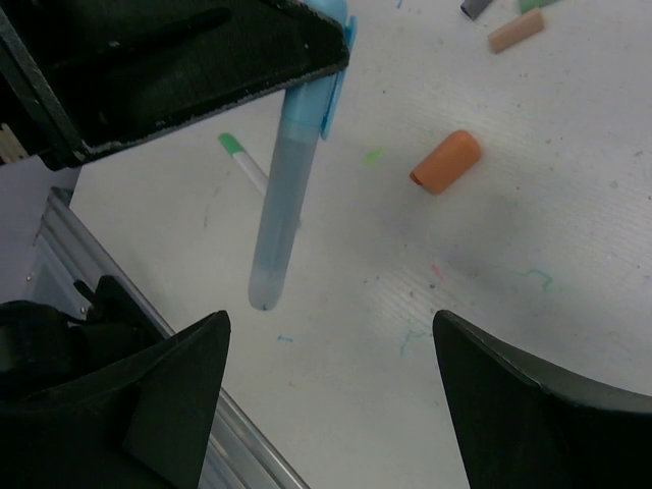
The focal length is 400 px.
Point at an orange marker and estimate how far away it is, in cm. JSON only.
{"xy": [458, 152], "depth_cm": 24.2}
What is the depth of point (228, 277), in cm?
37.0
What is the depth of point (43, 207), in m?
0.569
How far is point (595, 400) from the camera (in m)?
0.069
